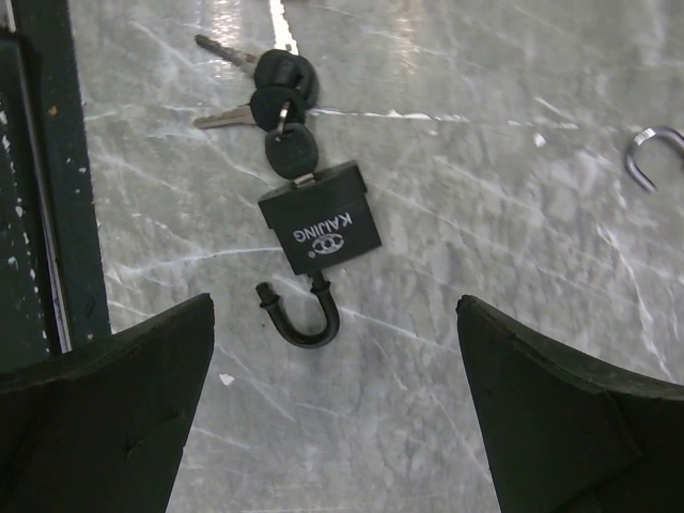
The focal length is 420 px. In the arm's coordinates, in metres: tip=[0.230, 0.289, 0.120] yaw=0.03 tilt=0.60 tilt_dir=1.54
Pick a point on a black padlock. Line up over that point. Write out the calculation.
Black padlock: pixel (319, 218)
Where the gripper would land: (335, 248)
Gap right in the image ≈ -0.009 m
Gap up in the image ≈ 0.016 m
Image right, in the arm's axes = (cos(yaw), sin(yaw)) = (cos(0.03), sin(0.03)) = (1.000, 0.030)
Image up, in the arm's axes = (-sin(yaw), cos(yaw)) = (-0.030, 1.000)
Move = gap right × image right + gap up × image up = -0.009 × (1.000, 0.030) + 0.016 × (-0.030, 1.000) = (-0.009, 0.016) m
Goal = tip + move = (0.230, 0.289) + (-0.009, 0.016) = (0.221, 0.305) m
Length of the move = √((-0.009)² + 0.016²) = 0.018 m
Lined up before moving (within 0.02 m)? 0.018 < 0.02, so yes
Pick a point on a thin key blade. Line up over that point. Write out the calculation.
Thin key blade: pixel (238, 58)
Where the gripper would land: (335, 248)
Gap right in the image ≈ -0.050 m
Gap up in the image ≈ 0.098 m
Image right, in the arm's axes = (cos(yaw), sin(yaw)) = (cos(0.03), sin(0.03)) = (1.000, 0.030)
Image up, in the arm's axes = (-sin(yaw), cos(yaw)) = (-0.030, 1.000)
Move = gap right × image right + gap up × image up = -0.050 × (1.000, 0.030) + 0.098 × (-0.030, 1.000) = (-0.053, 0.097) m
Goal = tip + move = (0.230, 0.289) + (-0.053, 0.097) = (0.177, 0.386) m
Length of the move = √((-0.053)² + 0.097²) = 0.111 m
Lined up before moving (within 0.02 m)? 0.111 ≥ 0.02, so no
